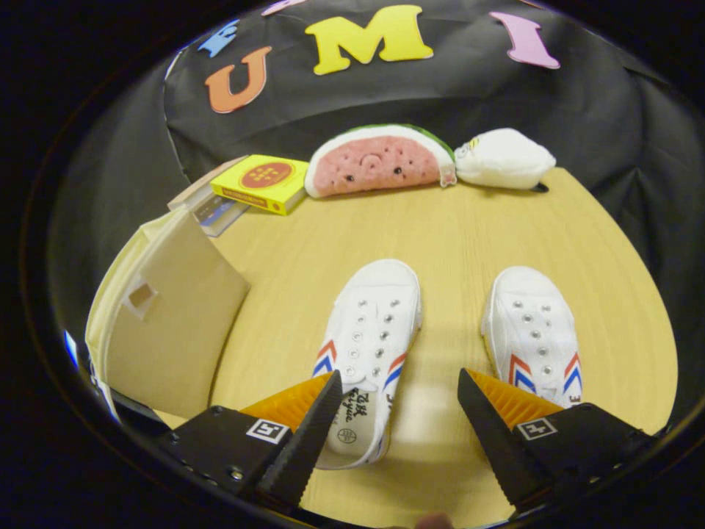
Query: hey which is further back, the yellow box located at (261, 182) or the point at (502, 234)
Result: The yellow box located at (261, 182).
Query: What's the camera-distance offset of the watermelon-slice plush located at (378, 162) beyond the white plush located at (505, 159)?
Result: The watermelon-slice plush located at (378, 162) sits 3.6 inches further back.
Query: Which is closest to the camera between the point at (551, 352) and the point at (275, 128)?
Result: Pretty sure it's the point at (551, 352).
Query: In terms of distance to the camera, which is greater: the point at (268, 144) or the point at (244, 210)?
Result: Looks like the point at (268, 144).
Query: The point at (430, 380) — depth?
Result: Depth: 6.7 inches.
